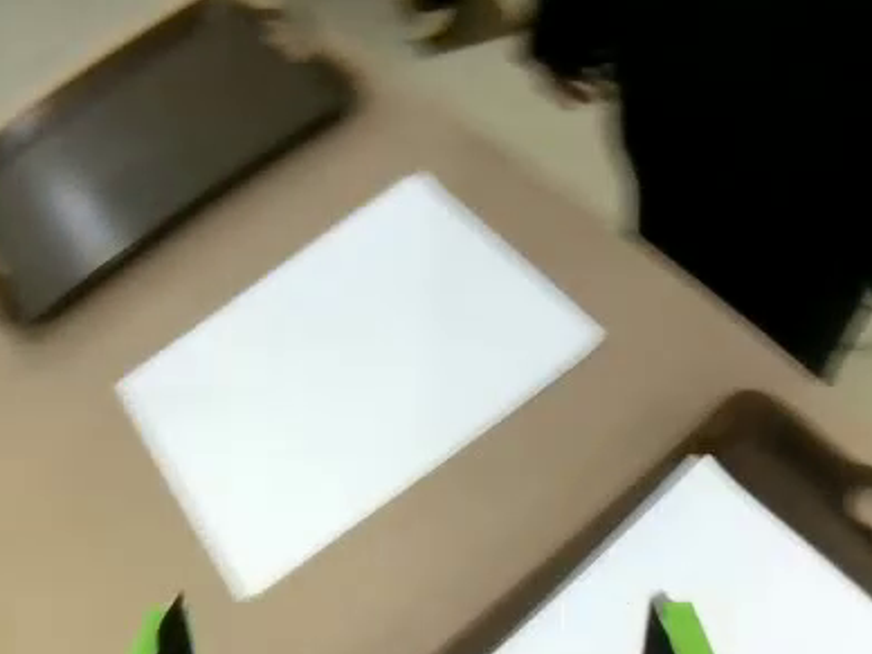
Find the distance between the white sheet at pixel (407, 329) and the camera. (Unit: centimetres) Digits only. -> 58.2
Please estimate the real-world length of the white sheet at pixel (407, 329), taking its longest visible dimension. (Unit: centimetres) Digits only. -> 30.2
